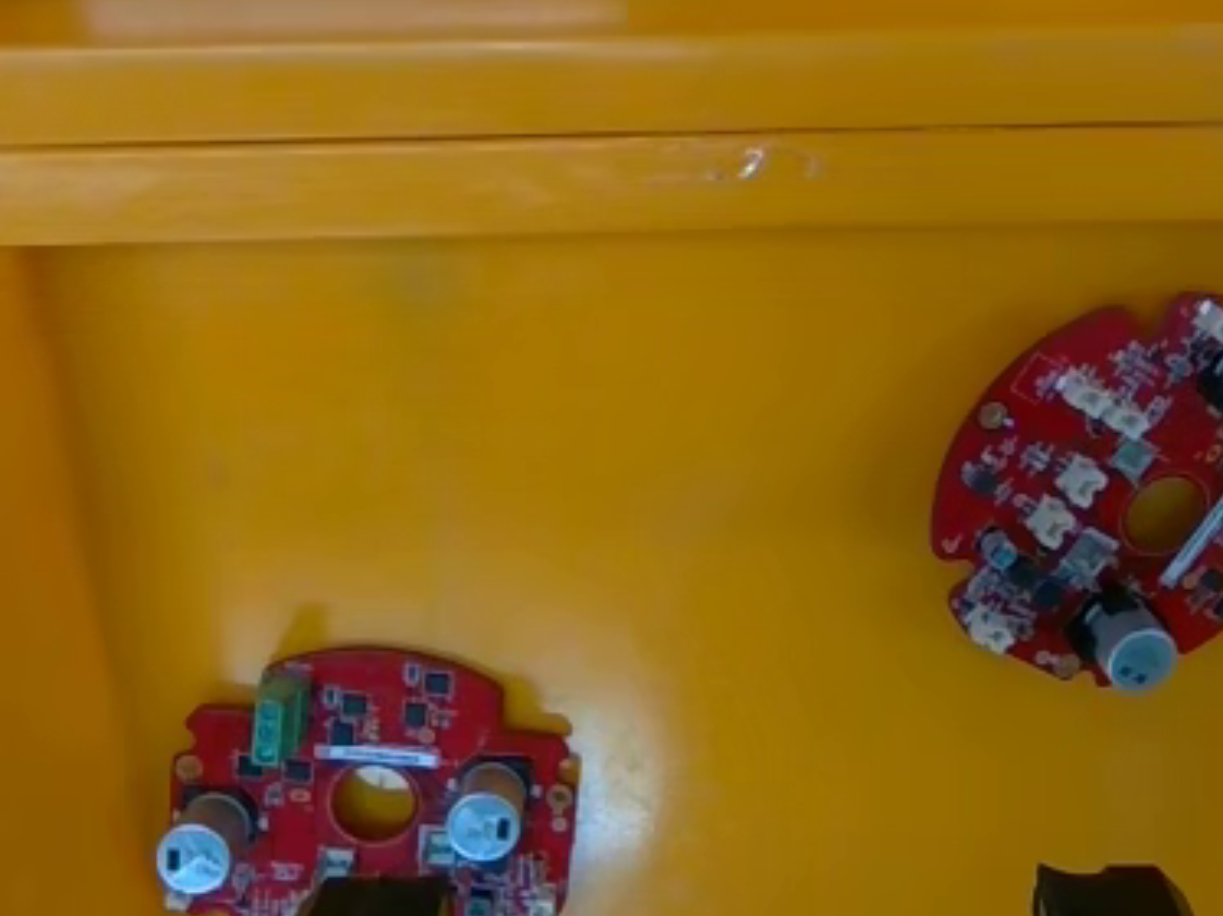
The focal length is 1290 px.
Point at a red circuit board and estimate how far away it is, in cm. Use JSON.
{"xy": [433, 724], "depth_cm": 29.1}
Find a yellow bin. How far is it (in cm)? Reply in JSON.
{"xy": [613, 165], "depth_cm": 19.6}
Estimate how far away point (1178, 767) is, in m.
0.31
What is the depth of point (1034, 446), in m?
0.27
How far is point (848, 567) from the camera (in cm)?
28.7
